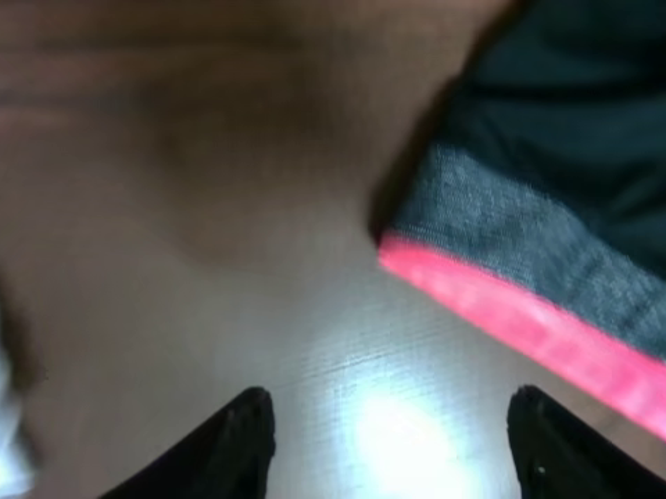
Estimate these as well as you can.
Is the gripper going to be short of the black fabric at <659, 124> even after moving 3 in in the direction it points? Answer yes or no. Yes
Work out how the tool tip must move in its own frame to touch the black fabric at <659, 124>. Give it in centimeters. 11.6 cm to the right, 3.6 cm up and 12.8 cm forward
